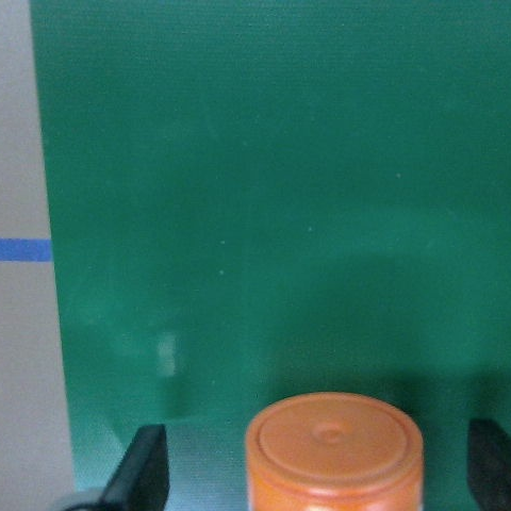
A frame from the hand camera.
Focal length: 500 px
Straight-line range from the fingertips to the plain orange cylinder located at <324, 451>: 3.4 centimeters.
